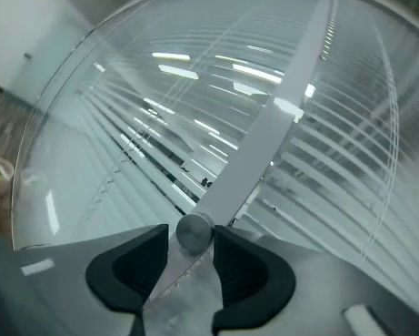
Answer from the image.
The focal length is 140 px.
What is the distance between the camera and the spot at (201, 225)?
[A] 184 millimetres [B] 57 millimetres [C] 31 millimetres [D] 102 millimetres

D

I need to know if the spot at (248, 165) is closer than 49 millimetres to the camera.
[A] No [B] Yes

A

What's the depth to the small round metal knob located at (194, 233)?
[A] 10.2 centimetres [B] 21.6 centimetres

A

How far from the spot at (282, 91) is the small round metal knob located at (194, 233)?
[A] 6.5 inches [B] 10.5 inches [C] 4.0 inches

A

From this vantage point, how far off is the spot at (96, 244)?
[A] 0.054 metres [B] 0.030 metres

A

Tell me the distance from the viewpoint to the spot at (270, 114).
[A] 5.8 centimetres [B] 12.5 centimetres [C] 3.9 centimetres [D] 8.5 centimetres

B

